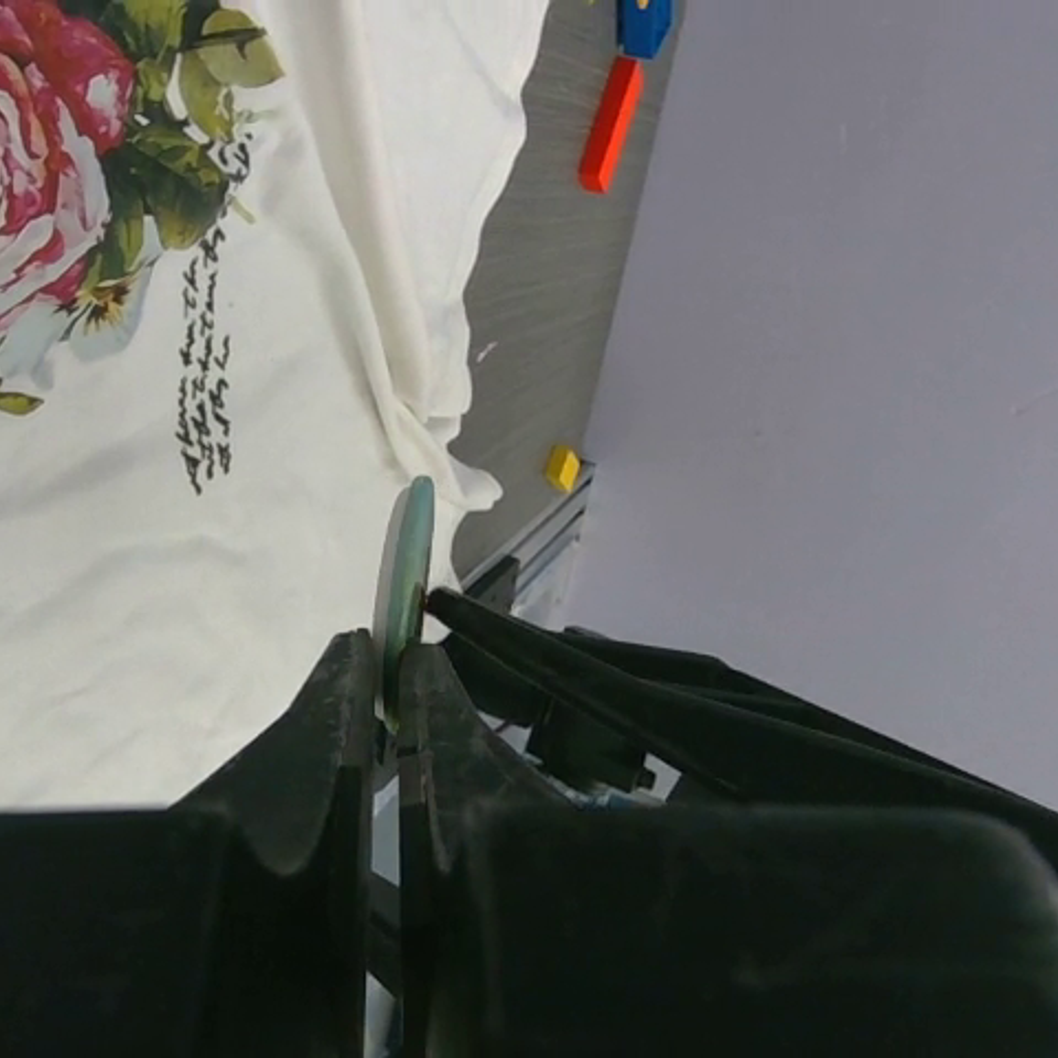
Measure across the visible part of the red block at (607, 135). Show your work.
Real size ≈ 8.1 cm
Edge pixels: (589, 190), (633, 61)
Apparent size = √((633 - 589)² + (190 - 61)²) = 136 px
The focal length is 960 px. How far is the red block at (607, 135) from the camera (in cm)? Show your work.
Depth = focal length · real size / apparent size = 960 · 8.1 / 136 = 57.2 cm
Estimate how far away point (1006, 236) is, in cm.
66.8
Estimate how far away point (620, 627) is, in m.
0.90
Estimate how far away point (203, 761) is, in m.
0.38
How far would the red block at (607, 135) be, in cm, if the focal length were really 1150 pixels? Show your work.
Depth = focal length · real size / apparent size = 1150 · 8.1 / 136 = 68.5 cm
